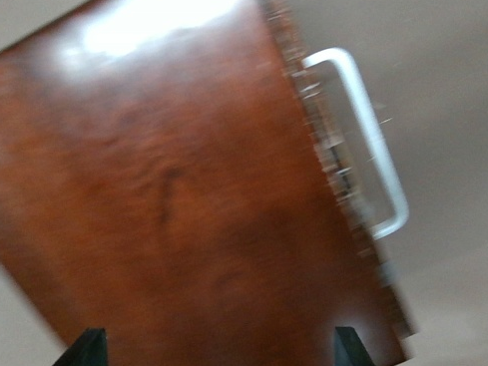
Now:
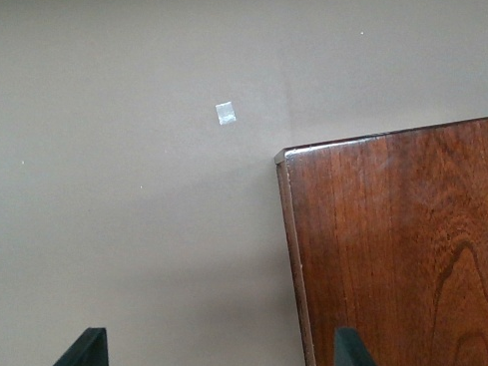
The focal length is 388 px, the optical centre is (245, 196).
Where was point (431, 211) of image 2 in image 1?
[108, 145]
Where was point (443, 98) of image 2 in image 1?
out of view
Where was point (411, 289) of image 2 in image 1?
[128, 246]
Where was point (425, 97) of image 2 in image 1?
out of view
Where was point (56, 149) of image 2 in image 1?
out of view
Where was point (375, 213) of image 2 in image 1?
[40, 169]
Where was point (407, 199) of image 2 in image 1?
[70, 139]
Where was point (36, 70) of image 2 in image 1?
out of view
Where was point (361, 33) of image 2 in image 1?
out of view
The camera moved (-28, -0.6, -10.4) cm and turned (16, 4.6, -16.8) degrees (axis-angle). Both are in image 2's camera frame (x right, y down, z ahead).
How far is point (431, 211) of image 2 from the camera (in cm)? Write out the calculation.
Same point in image 1: (108, 145)
Lens distortion: small
Corrected for the turn = (108, 145) rotated by (-16, -4.6, 16.8) degrees = (79, 210)
Parallax in x = 79 − 431 = -352 px
Pixels from centre = 79 − 245 = -166 px
Depth = (focal length × move right − pixels from centre × move ahead) / parallax = (388 × (-28) − (-166) × (-10.4)) / (-352) = (-10864 − 1726.4) / (-352) = -12590.4 / (-352) = 35.8 cm
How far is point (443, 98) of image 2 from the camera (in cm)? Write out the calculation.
Same point in image 1: out of view, so can't triangulate
Depth by eye ≈ 55.6 cm
